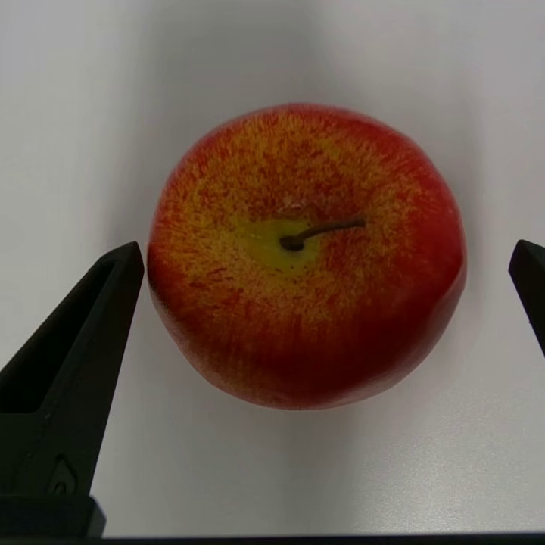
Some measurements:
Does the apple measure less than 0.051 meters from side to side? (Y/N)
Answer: N.
